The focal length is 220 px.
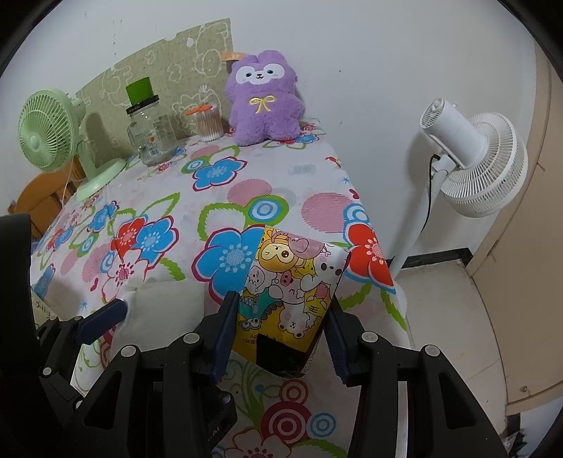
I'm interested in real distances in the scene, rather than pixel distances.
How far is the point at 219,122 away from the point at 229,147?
94 millimetres

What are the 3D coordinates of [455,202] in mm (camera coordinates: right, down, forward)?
(396, -88, 363)

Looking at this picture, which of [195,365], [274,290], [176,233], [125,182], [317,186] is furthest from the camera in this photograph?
[125,182]

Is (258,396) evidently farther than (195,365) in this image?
Yes

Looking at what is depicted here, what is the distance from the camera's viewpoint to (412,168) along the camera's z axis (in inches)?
21.40

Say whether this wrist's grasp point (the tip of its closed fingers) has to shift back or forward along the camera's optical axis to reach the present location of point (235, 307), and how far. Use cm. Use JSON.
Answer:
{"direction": "back", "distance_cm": 2.4}

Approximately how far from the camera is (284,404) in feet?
0.34

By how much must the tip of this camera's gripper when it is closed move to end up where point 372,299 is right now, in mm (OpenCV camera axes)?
(66, 6, 14)

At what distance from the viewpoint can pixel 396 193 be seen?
0.61 metres

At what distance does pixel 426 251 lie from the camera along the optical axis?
86.5cm

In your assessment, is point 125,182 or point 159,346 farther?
point 125,182

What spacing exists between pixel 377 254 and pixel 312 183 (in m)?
0.12

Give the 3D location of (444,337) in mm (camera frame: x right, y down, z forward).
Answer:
(737, 428, 687)

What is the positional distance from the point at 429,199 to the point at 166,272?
553 mm

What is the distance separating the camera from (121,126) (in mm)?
415

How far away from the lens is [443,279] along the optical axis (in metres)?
0.88

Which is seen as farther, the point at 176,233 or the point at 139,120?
the point at 139,120

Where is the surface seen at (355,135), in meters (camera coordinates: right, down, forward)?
(0.195, -0.270, 0.485)

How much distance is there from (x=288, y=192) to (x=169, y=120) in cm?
32.5

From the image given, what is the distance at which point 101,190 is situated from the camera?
0.37 meters

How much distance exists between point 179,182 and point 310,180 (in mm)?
196

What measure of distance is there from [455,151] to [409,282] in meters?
0.75

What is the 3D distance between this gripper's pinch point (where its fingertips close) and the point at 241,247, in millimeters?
78

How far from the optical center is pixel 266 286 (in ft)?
0.35

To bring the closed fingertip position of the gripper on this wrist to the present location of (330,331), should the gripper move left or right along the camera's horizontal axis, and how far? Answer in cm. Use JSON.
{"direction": "right", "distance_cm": 2.2}

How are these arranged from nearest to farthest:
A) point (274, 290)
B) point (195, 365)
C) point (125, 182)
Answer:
point (195, 365) → point (274, 290) → point (125, 182)

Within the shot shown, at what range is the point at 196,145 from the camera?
40.7 cm
